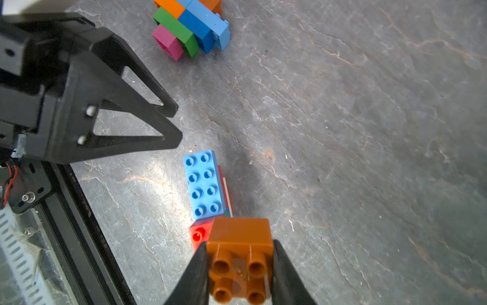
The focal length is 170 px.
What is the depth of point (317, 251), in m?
0.239
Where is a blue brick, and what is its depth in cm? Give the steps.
Location: (205, 186)
Opposite edges: (188, 187), (220, 181)
Size in pixels = sqrt((220 - 188)^2 + (187 - 181)^2) = 33 px
Actual size ≈ 3.4 cm
Depth = focal length * actual size / size in pixels = 170 * 3.4 / 33 = 17.5 cm
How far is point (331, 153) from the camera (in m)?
0.248
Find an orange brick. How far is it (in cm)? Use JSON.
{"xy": [239, 244], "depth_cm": 8.0}
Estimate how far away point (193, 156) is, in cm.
18.1
